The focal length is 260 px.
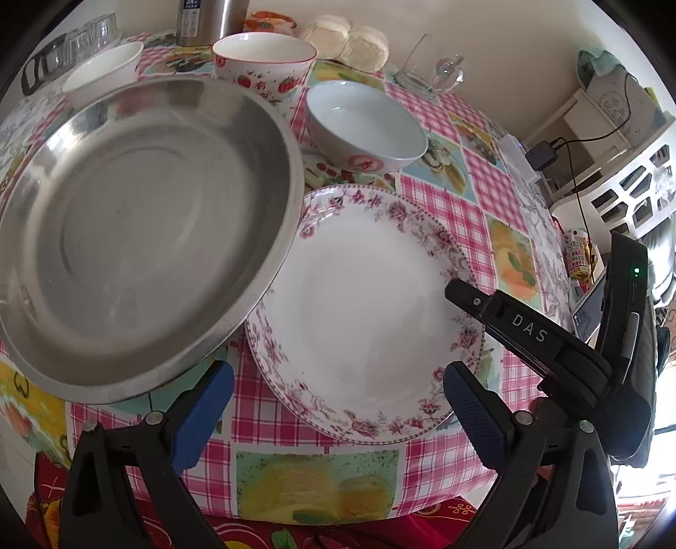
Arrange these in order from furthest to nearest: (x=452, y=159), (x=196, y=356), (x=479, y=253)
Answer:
(x=452, y=159) → (x=479, y=253) → (x=196, y=356)

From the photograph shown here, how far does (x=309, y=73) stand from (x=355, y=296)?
1.041ft

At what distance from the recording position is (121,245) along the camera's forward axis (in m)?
0.121

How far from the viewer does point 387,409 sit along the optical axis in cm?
15.8

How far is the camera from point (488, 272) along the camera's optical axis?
0.246 m

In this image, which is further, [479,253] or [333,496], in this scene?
[479,253]

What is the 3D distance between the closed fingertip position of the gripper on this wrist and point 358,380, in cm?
4.2

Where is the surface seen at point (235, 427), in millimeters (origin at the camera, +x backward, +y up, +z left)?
(-132, -82, 61)

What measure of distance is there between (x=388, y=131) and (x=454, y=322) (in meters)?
0.187

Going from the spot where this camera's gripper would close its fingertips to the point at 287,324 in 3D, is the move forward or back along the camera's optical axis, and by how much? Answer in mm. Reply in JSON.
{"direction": "forward", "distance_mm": 26}

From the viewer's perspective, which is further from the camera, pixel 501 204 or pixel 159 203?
pixel 501 204

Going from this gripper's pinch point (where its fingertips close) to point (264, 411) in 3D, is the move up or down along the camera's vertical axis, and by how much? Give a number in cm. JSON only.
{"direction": "down", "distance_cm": 3.9}

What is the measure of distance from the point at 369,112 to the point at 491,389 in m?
0.295

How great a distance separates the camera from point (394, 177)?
24.0 cm

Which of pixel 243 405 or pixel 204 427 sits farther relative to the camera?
pixel 243 405

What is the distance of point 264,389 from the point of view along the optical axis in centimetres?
14.6

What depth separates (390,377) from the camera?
6.69 inches

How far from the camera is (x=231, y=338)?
0.149 m

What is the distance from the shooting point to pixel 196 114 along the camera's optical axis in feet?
0.476

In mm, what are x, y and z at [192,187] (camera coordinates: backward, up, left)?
(-147, 70, 99)

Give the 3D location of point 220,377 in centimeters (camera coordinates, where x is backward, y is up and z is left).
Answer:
(-9.1, -3.4, 4.6)

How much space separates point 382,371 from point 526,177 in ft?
1.669

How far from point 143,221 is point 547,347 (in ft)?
0.782

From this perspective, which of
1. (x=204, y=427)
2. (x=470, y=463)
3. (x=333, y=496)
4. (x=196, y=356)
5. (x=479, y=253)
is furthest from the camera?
(x=479, y=253)

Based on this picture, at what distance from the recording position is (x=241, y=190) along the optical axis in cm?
15.5

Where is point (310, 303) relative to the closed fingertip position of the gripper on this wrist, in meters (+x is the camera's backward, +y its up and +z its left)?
(-0.037, 0.027, 0.017)

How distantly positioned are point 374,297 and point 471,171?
0.865 feet
